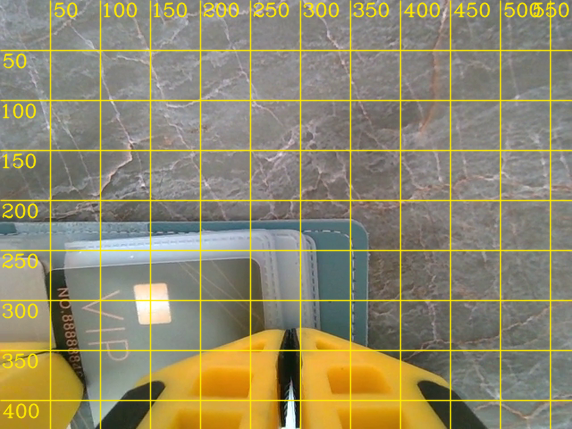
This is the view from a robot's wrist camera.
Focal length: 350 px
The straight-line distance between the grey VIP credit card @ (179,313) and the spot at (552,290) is 0.093 metres.
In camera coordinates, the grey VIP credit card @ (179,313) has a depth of 0.090 metres.
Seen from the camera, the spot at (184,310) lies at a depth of 0.090 metres.
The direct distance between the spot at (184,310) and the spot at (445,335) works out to 0.068 metres.
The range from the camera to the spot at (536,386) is 0.089 metres.
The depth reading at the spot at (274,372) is 0.066 metres.
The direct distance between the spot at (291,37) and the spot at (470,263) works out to 0.070 metres.
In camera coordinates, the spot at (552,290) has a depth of 0.084 metres.
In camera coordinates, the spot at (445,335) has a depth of 0.090 metres.
